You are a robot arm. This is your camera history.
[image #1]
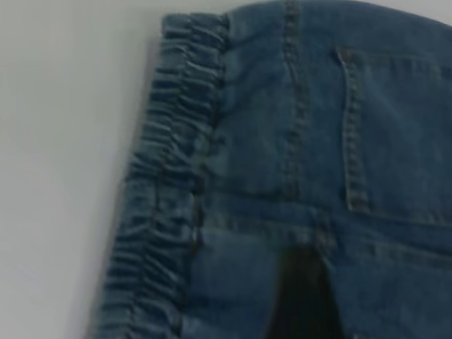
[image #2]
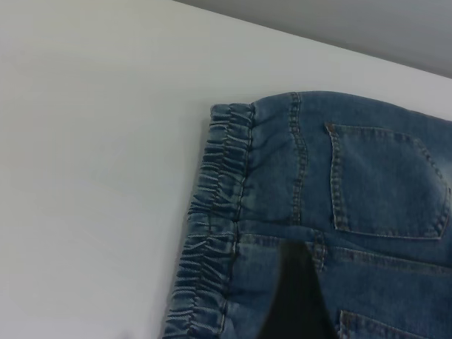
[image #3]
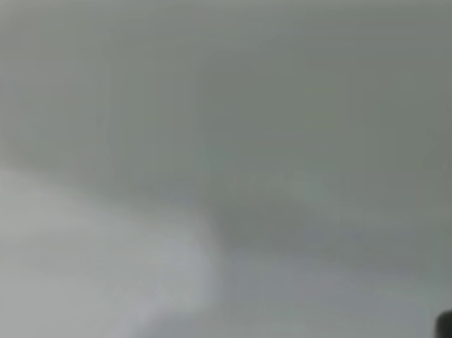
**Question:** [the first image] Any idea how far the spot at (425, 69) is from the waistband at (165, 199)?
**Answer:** Approximately 22.0 centimeters

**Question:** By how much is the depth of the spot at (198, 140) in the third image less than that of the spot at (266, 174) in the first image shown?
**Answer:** 25.3 centimeters

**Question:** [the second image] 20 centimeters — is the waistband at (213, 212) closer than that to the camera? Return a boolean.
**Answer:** False

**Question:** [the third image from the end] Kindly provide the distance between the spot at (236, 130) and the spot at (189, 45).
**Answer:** Approximately 5.8 centimeters

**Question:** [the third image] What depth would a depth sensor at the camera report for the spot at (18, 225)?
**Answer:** Approximately 15.0 centimeters

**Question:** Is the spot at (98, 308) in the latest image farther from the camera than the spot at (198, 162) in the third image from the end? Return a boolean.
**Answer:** False

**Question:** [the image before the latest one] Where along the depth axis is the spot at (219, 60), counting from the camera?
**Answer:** Approximately 47.6 centimeters

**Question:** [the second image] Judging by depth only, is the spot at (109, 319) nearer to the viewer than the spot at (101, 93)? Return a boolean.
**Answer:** True

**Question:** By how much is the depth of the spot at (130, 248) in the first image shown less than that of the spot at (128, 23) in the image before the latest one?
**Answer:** 10.3 centimeters

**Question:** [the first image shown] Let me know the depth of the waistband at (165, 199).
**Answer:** Approximately 37.4 centimeters

